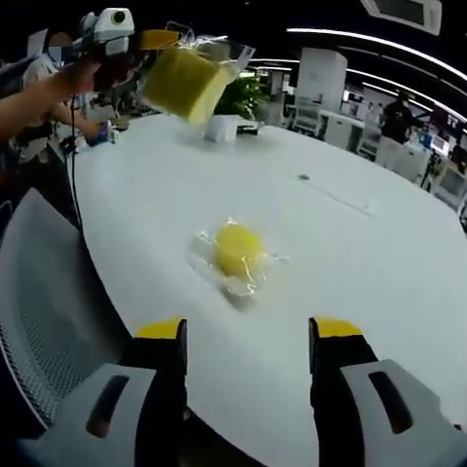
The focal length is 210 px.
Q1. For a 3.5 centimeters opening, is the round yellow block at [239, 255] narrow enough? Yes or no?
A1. no

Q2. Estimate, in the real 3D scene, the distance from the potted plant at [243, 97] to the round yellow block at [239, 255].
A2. 68.8 centimeters

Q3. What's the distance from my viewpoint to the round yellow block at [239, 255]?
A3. 29.5 centimeters

